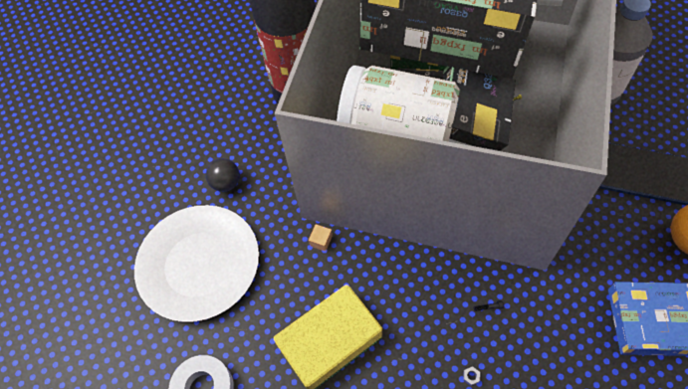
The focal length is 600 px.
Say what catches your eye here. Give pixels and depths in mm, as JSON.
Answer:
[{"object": "phone", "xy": [659, 176], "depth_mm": 743}, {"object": "box", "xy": [445, 19], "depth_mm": 617}, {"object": "jar", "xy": [398, 101], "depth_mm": 574}, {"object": "sponge", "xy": [329, 337], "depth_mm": 642}]

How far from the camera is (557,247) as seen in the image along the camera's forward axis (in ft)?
2.113

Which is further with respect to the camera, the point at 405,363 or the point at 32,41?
the point at 32,41

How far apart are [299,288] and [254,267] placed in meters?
0.058

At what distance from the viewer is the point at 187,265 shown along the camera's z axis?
0.725 m

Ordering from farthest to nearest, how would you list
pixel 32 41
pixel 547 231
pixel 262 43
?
pixel 32 41 > pixel 262 43 > pixel 547 231

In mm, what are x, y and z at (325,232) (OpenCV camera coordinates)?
(-23, 46, 721)

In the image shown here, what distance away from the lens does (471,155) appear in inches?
21.09

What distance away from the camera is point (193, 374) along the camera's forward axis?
651 millimetres

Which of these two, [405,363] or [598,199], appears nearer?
[405,363]

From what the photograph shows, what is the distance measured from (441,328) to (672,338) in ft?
0.789

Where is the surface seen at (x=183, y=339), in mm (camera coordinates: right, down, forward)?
(-183, 165, 685)

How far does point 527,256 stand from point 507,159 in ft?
0.642

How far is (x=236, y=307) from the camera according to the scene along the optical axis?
700 millimetres

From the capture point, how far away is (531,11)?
0.589 meters

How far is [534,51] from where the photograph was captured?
85.8 cm

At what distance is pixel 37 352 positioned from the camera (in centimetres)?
68.7

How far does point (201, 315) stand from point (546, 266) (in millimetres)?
399
